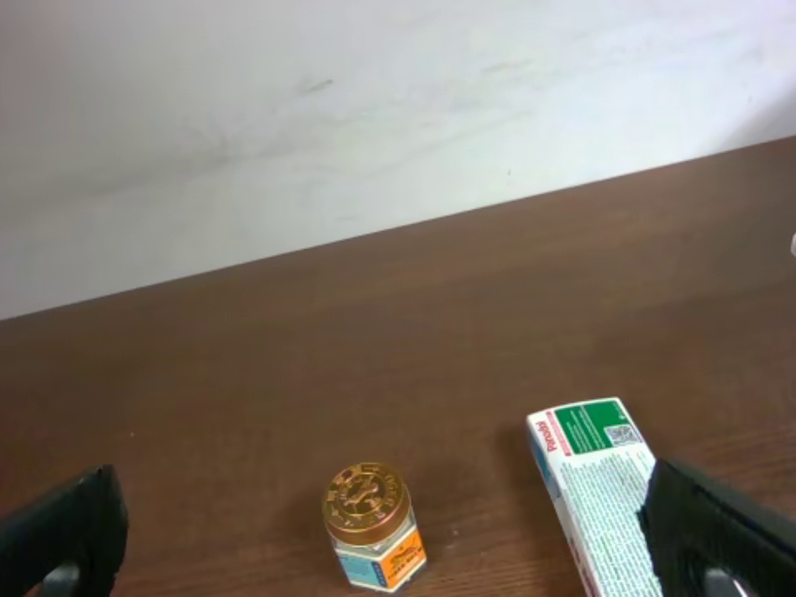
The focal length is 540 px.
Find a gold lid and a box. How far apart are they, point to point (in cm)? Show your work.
Gold lid: at (367, 496), depth ≈ 24.1 cm
Box: at (596, 461), depth ≈ 25.8 cm
Gap in the image plane ≈ 11.0 cm
Depth gap = 25.8 − 24.1 = 1.7 cm
Distance = √(gap in the image plane² + depth gap²) = √(11.0² + 1.7²) = 11.1 cm
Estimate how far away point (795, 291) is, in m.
0.379
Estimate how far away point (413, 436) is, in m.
0.342
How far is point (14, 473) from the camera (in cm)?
40.0
